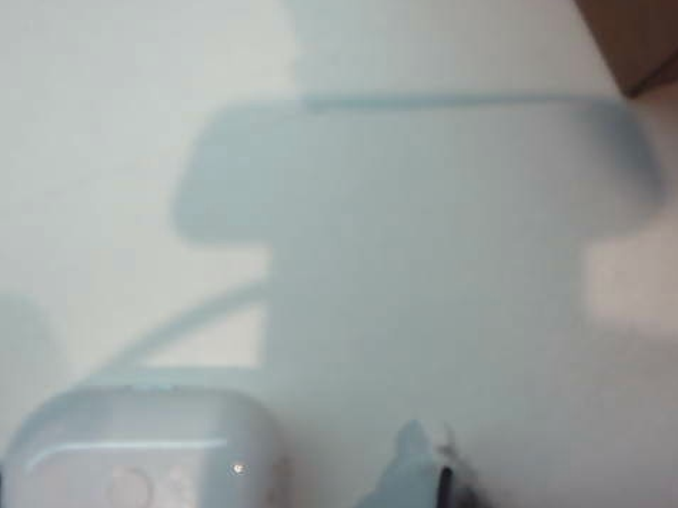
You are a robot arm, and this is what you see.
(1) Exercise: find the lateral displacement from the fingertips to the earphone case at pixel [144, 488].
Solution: left by 0.9 cm
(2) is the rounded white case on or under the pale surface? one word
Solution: on
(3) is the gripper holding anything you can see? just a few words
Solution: nothing that i can see
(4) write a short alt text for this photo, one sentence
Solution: a blurry close-up of a shiny white case on a pale surface with a big shadow across it and the corner of something brown at the top right.
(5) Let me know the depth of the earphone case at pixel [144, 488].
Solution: about 8.4 cm
